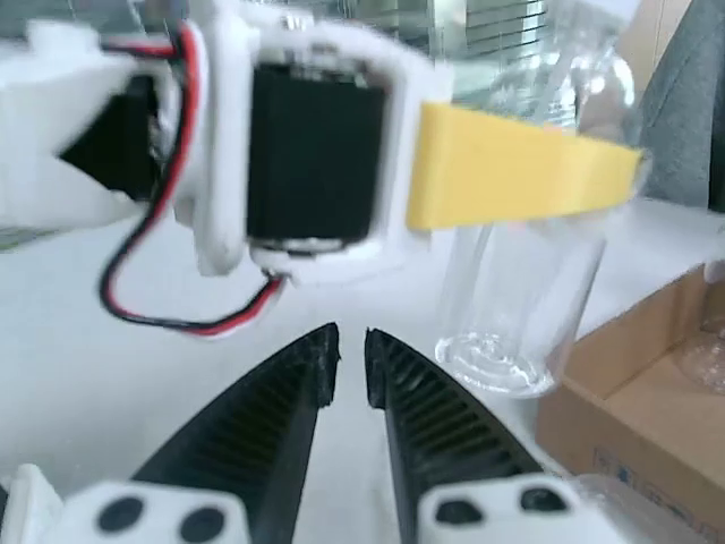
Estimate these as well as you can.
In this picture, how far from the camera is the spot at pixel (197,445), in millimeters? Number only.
89
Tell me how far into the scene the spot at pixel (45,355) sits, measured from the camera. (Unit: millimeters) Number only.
413
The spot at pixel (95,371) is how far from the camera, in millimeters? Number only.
389
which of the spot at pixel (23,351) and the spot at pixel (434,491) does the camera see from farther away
spot at pixel (23,351)
